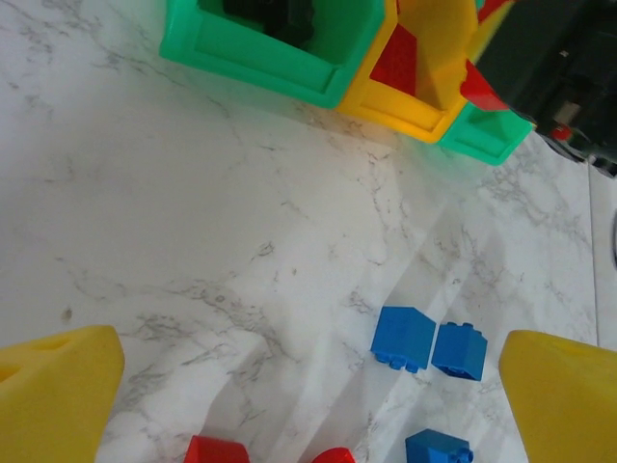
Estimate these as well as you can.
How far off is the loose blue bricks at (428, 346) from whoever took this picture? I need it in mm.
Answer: ~290 mm
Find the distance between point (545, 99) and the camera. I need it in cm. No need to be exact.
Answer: ~19 cm
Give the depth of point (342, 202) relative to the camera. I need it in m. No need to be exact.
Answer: ~0.30 m
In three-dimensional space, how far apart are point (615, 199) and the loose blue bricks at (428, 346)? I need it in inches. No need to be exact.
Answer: ~26 in
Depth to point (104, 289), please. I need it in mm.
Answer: ~189 mm
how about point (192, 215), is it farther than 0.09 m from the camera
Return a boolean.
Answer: true
